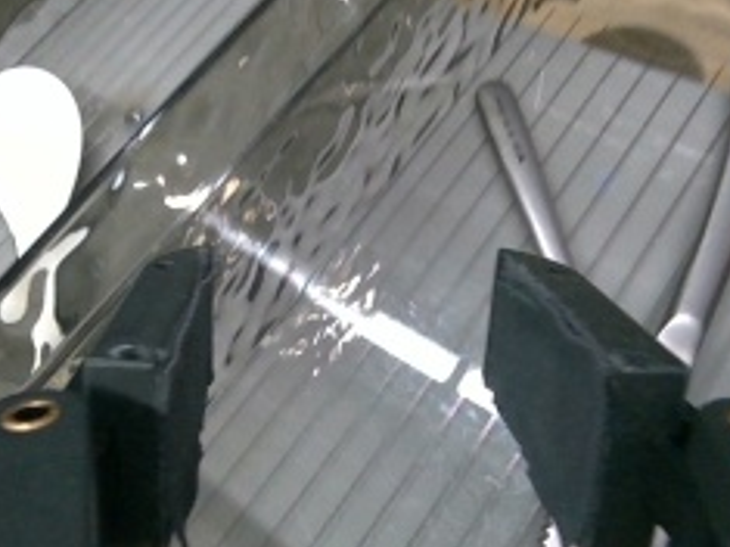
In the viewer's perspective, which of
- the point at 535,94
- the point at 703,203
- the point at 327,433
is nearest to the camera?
the point at 327,433

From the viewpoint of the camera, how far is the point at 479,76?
25.0cm

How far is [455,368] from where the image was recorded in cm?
20.2

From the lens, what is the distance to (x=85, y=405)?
0.225 ft

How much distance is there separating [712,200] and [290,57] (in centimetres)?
13.6

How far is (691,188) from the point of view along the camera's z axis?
0.728 ft

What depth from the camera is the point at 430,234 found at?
0.727 feet

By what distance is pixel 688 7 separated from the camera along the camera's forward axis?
242 millimetres

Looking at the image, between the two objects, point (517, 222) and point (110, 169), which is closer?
point (110, 169)

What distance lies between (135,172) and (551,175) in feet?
0.44

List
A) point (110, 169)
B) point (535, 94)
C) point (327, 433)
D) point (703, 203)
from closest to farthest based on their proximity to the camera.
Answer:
1. point (110, 169)
2. point (327, 433)
3. point (703, 203)
4. point (535, 94)

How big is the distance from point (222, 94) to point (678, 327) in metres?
0.14

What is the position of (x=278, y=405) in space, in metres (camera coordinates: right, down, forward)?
(-0.026, 0.039, 0.201)

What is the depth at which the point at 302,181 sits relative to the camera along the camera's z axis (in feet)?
0.60

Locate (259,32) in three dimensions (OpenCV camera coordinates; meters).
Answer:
(-0.028, -0.064, 0.175)

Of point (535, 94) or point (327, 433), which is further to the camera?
point (535, 94)

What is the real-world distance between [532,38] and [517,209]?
75 mm

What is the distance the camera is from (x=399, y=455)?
19.2cm

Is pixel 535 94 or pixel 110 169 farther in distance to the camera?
pixel 535 94

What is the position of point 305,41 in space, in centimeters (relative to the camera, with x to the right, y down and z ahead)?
(-1.8, -6.8, 19.5)

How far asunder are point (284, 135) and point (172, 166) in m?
0.03

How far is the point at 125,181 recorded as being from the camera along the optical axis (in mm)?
157
